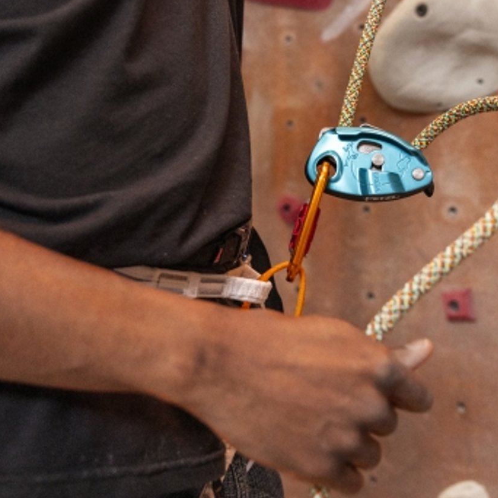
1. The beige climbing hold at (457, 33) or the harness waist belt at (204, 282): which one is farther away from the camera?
My answer is the beige climbing hold.
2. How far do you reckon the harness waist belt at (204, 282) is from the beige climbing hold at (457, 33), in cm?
They're about 66.5 cm apart.
